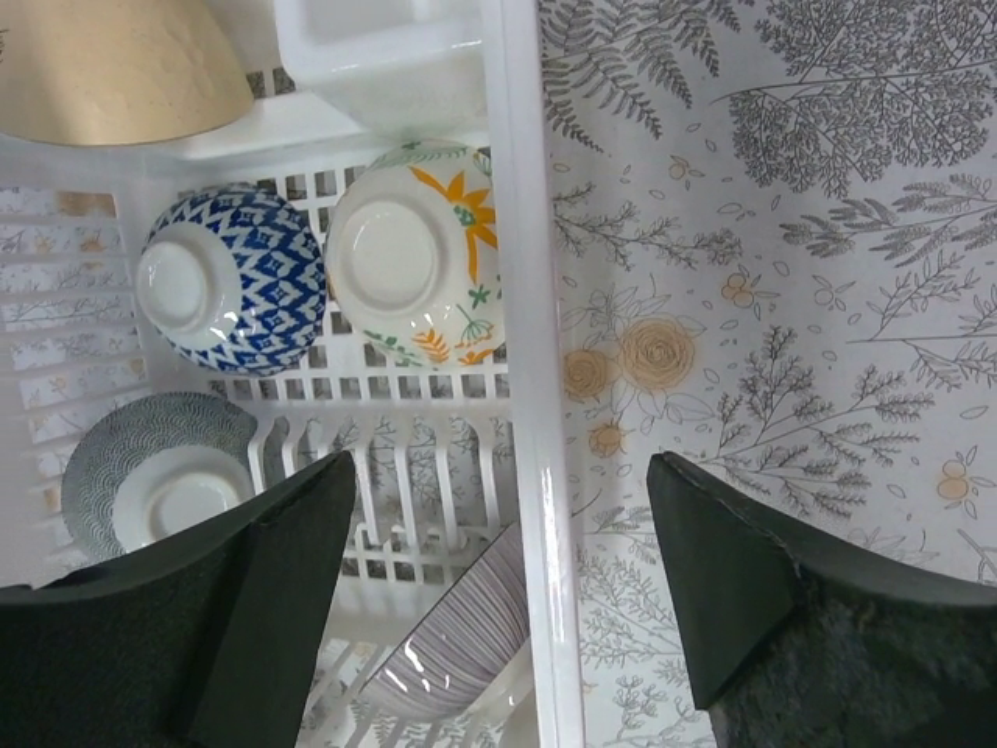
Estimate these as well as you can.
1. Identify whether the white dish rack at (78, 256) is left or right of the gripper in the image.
left
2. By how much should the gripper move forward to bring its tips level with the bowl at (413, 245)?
~15 cm
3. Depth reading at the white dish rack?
~35 cm
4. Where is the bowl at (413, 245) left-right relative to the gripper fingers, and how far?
left by 4 cm
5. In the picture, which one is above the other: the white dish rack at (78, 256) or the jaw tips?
the white dish rack at (78, 256)
